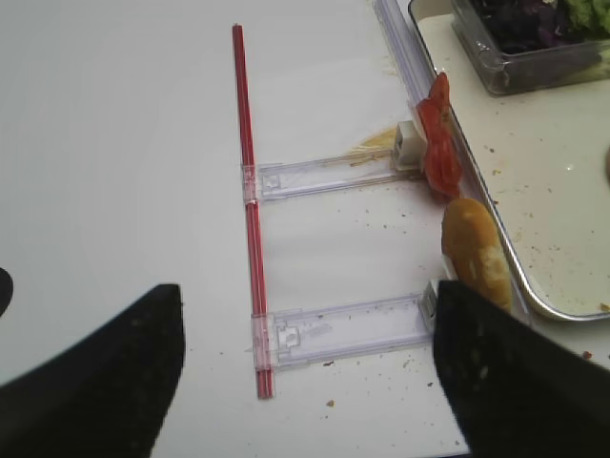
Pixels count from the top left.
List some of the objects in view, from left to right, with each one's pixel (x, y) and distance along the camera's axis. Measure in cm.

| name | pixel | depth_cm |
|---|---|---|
| clear plastic strip | [262, 183] | 40.7 |
| red rod | [264, 378] | 31.8 |
| clear plastic strip | [288, 339] | 33.1 |
| clear plastic strip | [400, 36] | 49.7 |
| bread roll | [470, 239] | 27.0 |
| clear plastic container | [502, 73] | 42.3 |

